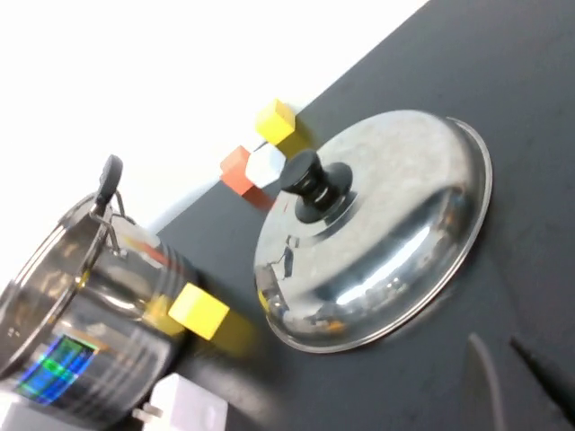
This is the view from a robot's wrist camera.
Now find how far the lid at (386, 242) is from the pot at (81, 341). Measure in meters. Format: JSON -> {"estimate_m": 0.283}
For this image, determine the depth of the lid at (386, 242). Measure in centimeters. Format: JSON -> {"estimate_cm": 37.2}
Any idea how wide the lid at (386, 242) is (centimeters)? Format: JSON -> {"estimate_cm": 13.4}
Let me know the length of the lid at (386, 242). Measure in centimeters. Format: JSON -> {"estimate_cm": 21.0}
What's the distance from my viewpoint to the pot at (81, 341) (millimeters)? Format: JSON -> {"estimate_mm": 479}
